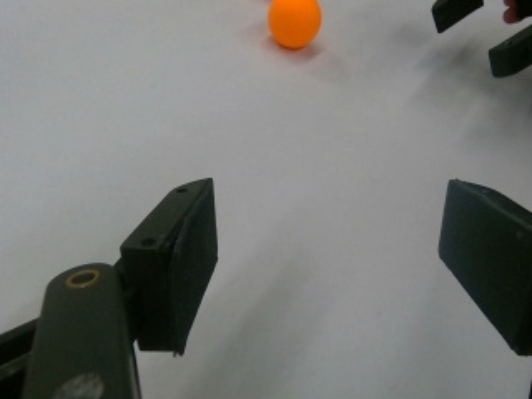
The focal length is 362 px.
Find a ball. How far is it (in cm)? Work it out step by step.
Position in the image: (295, 20)
Edges: (268, 25), (321, 25)
Apparent size = 321 - 268 = 53 px
Real size ≈ 3.9 cm
Depth = focal length × real size / apparent size = 362 × 3.9 / 53 = 26.6 cm
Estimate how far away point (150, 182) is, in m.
0.182
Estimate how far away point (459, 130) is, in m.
0.257
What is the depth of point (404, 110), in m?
0.259
